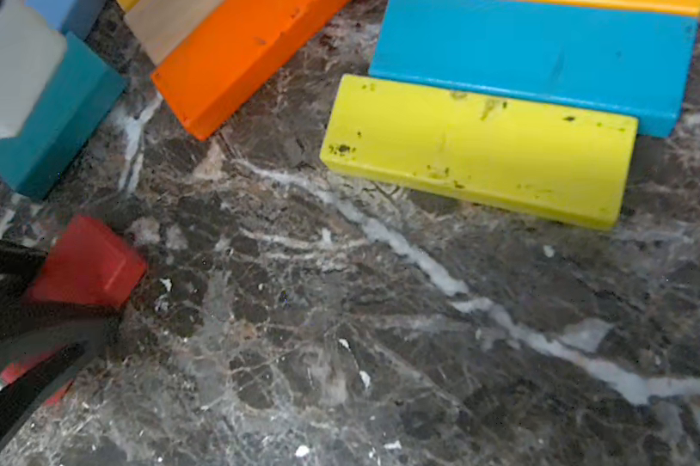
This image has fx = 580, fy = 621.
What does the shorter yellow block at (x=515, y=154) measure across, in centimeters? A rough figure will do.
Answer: 3cm
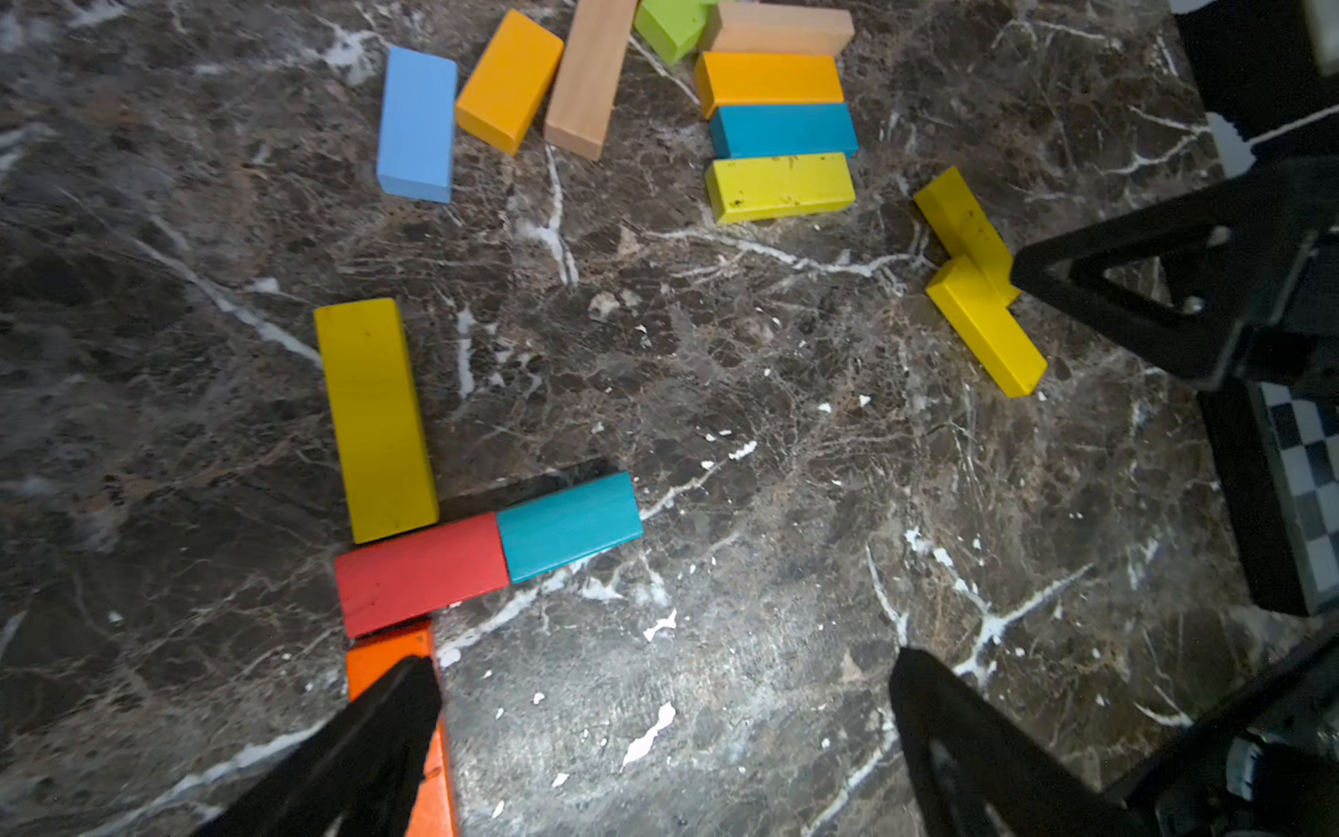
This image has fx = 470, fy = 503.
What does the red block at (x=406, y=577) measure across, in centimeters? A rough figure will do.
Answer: 3cm
